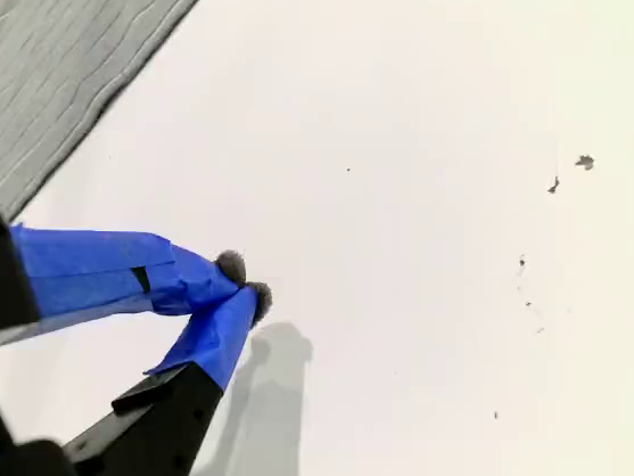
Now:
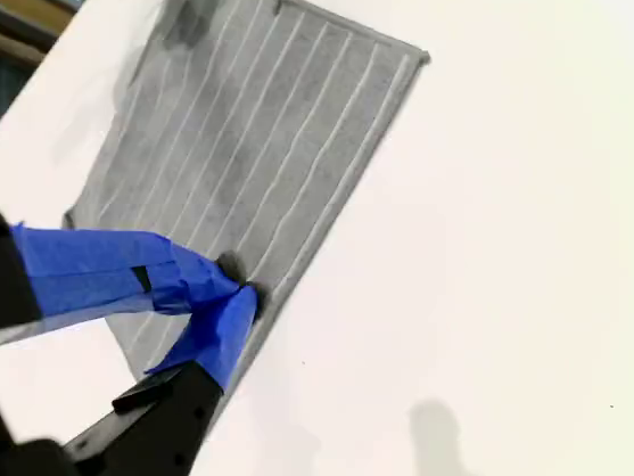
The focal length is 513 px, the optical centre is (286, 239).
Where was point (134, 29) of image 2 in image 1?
out of view
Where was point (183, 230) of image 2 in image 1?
[50, 40]
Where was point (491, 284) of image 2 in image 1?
[291, 69]
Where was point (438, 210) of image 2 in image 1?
[273, 3]
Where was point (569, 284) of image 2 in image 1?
[358, 63]
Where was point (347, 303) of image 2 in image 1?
[164, 99]
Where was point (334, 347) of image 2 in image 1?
[137, 142]
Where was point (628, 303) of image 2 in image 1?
[402, 76]
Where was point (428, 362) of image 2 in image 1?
[212, 149]
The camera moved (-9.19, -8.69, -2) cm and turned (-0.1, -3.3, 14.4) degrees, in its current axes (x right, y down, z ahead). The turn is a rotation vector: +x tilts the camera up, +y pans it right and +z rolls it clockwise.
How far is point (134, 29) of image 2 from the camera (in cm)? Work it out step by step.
Same point in image 1: out of view, so can't triangulate
Depth by eye ≈ 51.4 cm
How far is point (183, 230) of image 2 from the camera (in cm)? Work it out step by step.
Same point in image 1: (50, 40)
Lens distortion: small
Corrected for the turn = (50, 40) rotated by (0.1, 3.3, -14.4) degrees = (44, 104)
Shift in x = 44 - 183 = -139 px
Pixels from centre = 44 - 286 = -242 px
Depth = (focal length · move right - pixels from centre · move ahead) / shift = (513 · (-9.19) - (-242) · (-2)) / (-139) = (-4714.47 - 484) / (-139) = -5198.47 / (-139) = 37.4 cm
